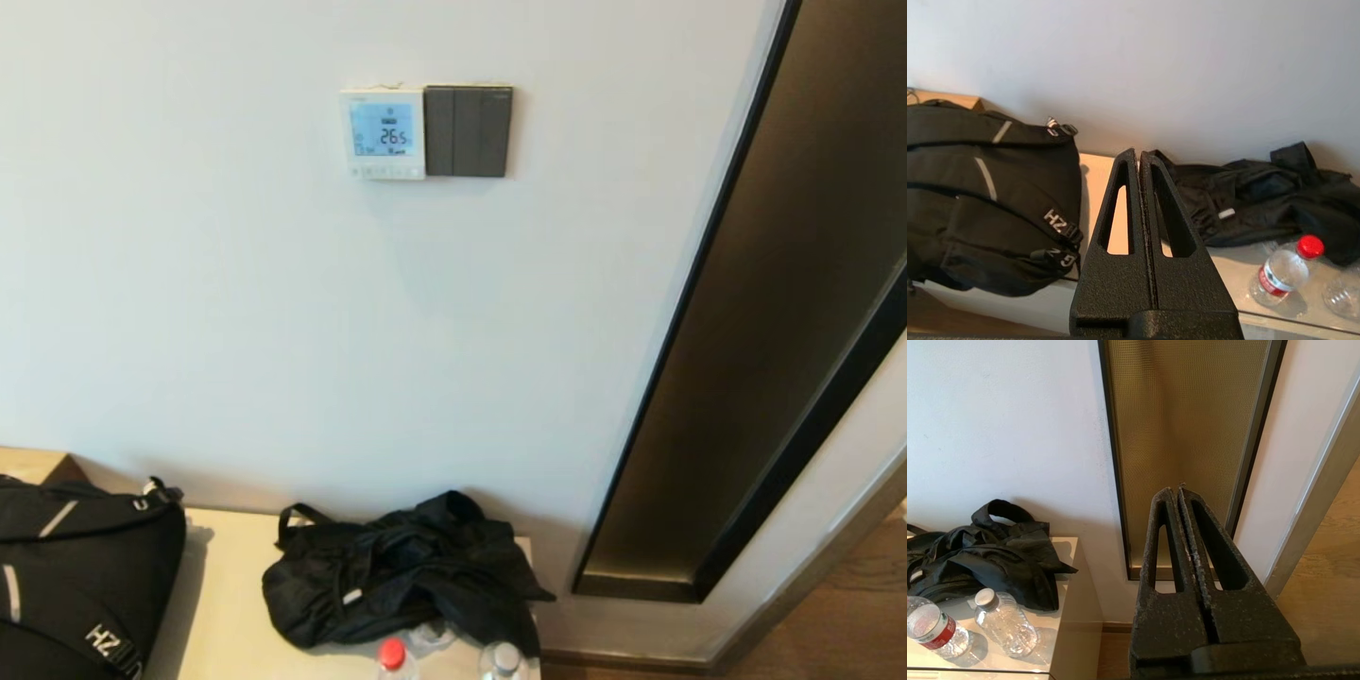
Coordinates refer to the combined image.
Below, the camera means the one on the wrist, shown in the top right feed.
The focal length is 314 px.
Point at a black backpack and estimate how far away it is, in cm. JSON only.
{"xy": [943, 195], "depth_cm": 48.1}
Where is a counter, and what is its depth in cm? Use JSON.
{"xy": [1097, 168], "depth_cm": 80.4}
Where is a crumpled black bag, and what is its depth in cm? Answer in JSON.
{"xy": [1266, 201], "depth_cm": 61.4}
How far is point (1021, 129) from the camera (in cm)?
60.4
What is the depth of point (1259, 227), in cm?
58.5
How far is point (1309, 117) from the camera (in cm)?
62.2
